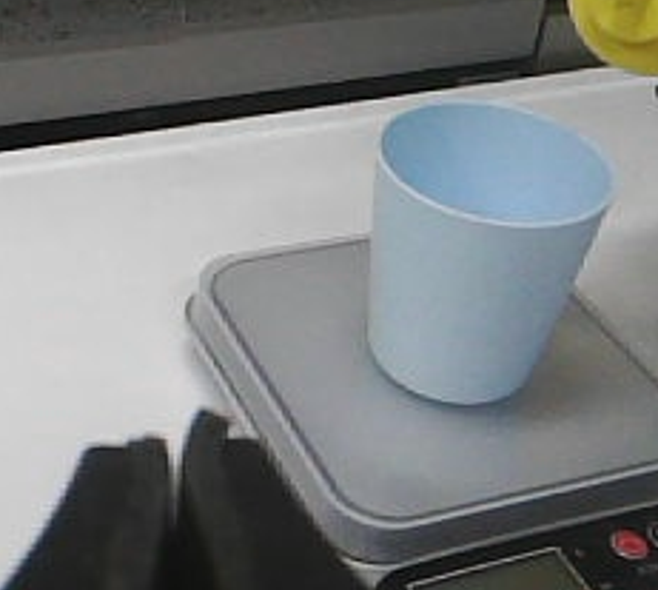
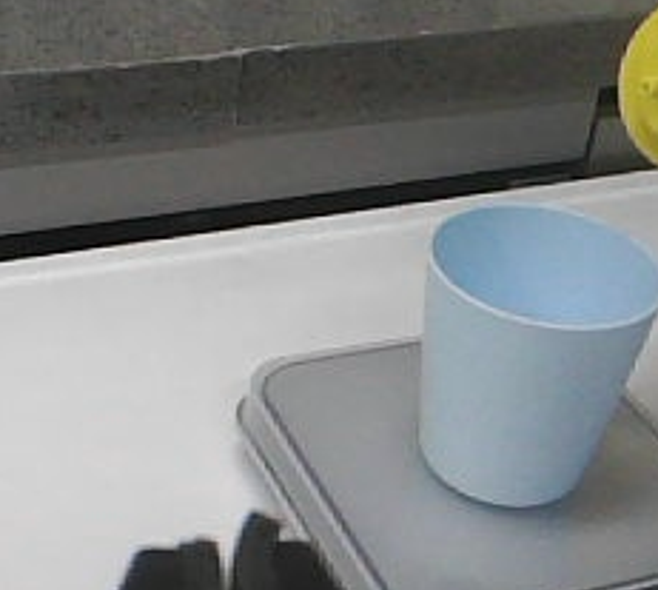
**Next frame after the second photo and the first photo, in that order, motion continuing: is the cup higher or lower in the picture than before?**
Higher

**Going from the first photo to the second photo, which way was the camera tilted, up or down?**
Up

